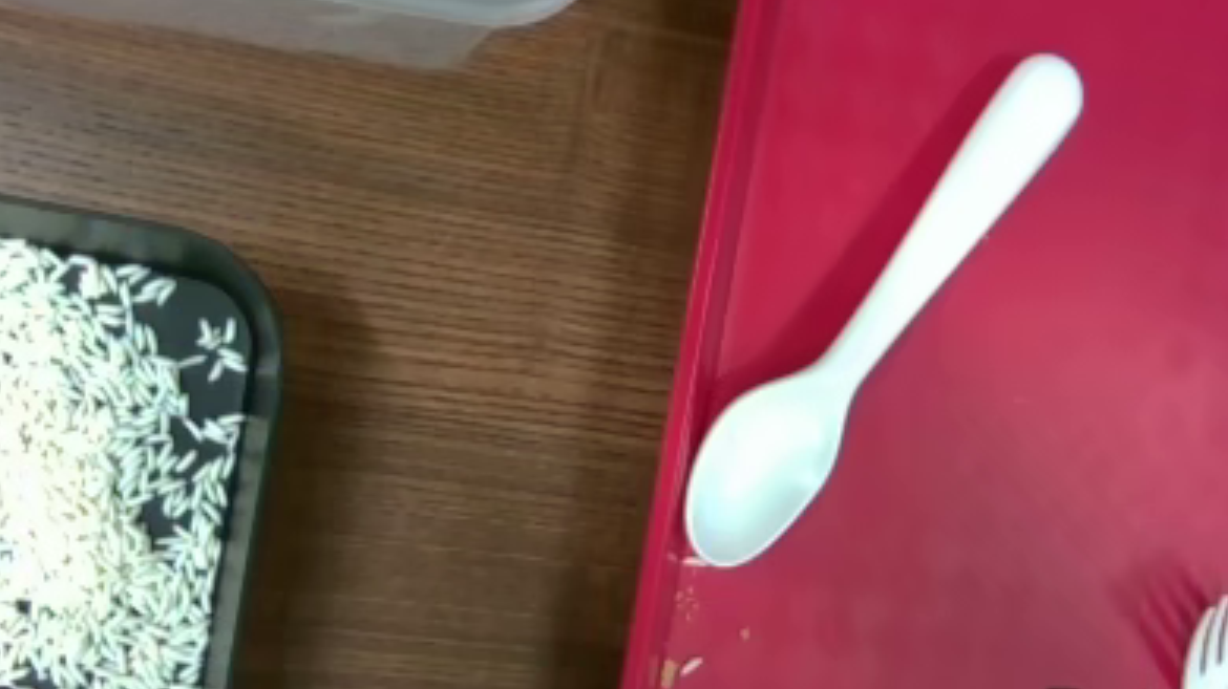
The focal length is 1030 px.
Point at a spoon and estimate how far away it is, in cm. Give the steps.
Position in the image: (776, 435)
Endpoints: (696, 550), (1064, 59)
Apparent span = √((1064 − 696)² + (550 − 59)²) = 614 px
Real span ≈ 15.9 cm
Depth = focal length × real span / apparent span = 1030 × 15.9 / 614 = 26.7 cm
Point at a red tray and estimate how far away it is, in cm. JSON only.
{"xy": [1204, 397], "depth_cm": 29.0}
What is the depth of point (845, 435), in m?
0.271
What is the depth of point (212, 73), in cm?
23.6
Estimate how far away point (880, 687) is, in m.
0.280
